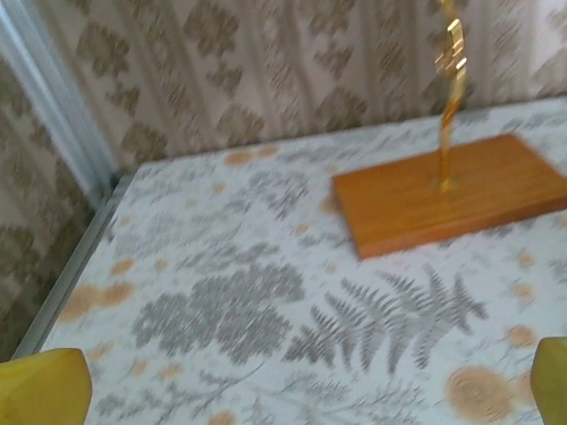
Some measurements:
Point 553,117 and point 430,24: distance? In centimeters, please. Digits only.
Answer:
18.7
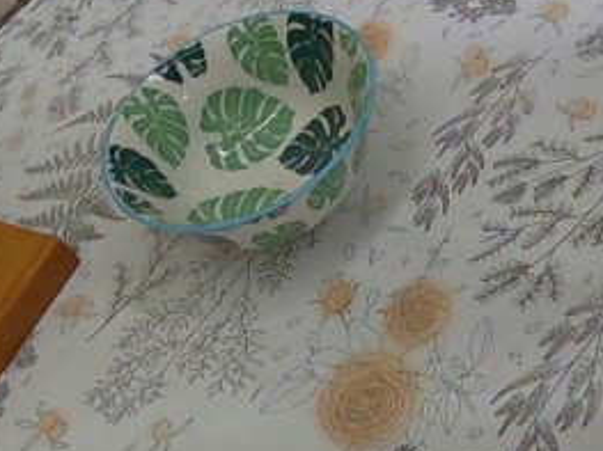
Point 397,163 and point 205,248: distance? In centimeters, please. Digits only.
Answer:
9.7
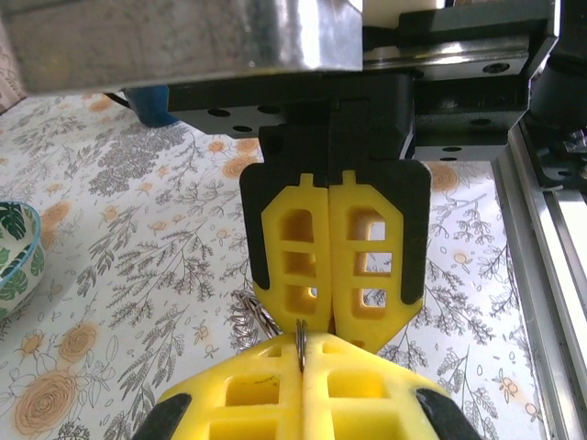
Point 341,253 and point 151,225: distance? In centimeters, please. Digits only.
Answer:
29.1
